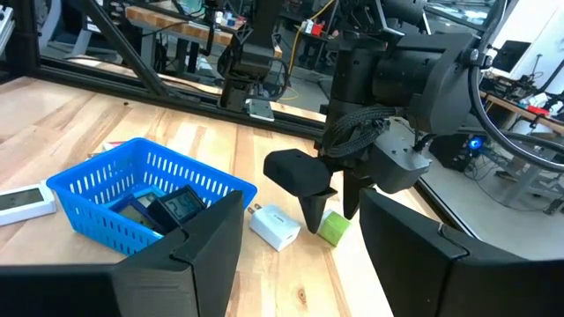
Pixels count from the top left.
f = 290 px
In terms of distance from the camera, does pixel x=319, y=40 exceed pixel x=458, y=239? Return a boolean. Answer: True
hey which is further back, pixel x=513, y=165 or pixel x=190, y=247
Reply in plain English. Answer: Measured from the camera, the farther of pixel x=513, y=165 and pixel x=190, y=247 is pixel x=513, y=165.
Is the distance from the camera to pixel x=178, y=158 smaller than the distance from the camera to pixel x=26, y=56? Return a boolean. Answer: True
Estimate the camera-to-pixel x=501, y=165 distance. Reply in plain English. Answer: Along the camera's viewing axis, pixel x=501, y=165 is 2.931 m out.
